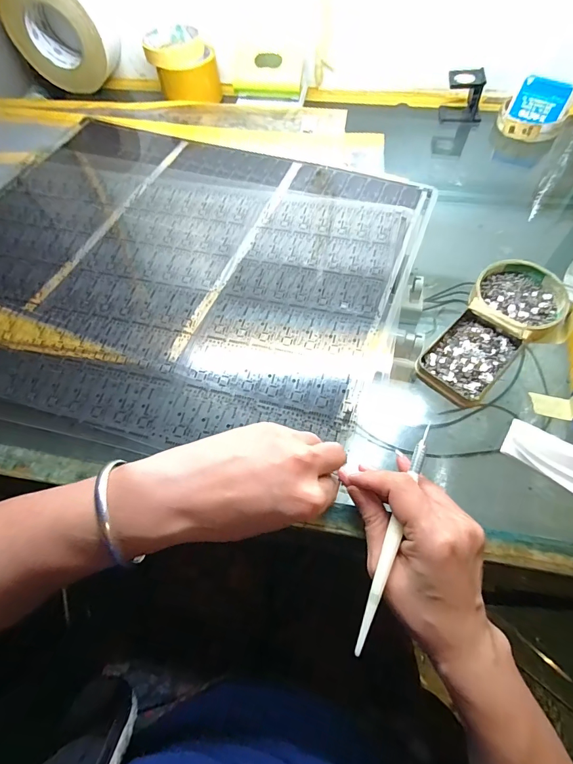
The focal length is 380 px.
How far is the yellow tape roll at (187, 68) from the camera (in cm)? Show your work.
Opposite edges: (145, 57), (216, 57)
Real size parallel to the image plane ≈ 10.3 cm
Size in the image = 216 - 145 = 71 px
Distance from the camera = focal length * real size / size in the image = 380 * 10.3 / 71 = 55.1 cm
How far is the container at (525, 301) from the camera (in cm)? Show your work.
Opposite edges: (467, 303), (570, 303)
Real size parallel to the image plane ≈ 9.7 cm
Size in the image = 570 - 467 = 103 px
Distance from the camera = focal length * real size / size in the image = 380 * 9.7 / 103 = 35.8 cm
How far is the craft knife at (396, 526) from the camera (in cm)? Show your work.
Opposite edges: (425, 428), (358, 656)
Real size parallel to the image plane ≈ 15.4 cm
Size in the image = sqrt((425 - 358)^2 + (656 - 428)^2) = 238 px
Distance from the camera = focal length * real size / size in the image = 380 * 15.4 / 238 = 24.6 cm
